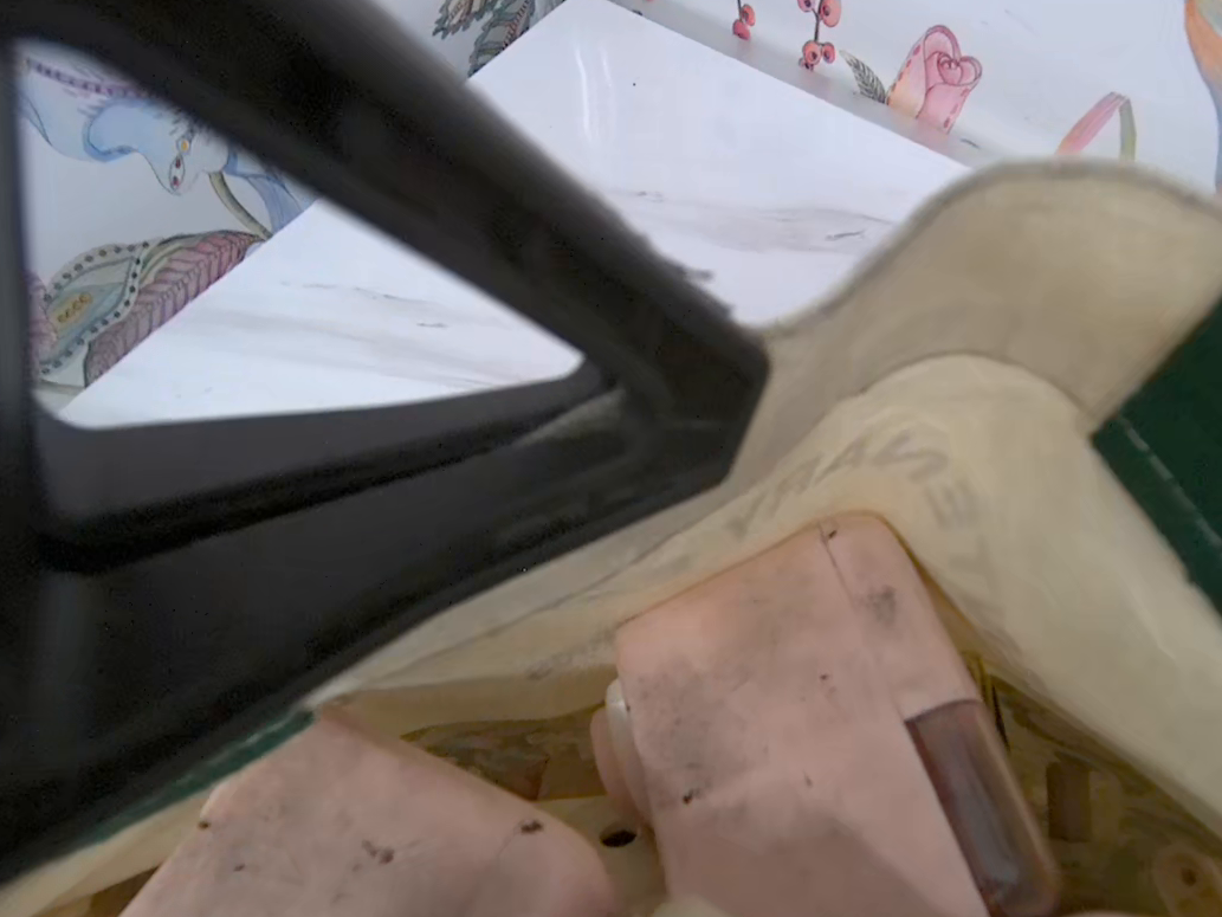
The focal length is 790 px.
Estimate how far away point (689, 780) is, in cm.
14.1
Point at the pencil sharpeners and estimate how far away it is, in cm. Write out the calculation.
Position in the image: (795, 749)
Opposite edges: (659, 858), (978, 700)
Span in pixels = √((978 - 659)² + (858 - 700)²) = 356 px
Physical span ≈ 6.0 cm
Depth = focal length · physical span / span in pixels = 790 · 6.0 / 356 = 13.3 cm
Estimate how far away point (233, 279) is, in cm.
44.6
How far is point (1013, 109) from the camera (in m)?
0.453
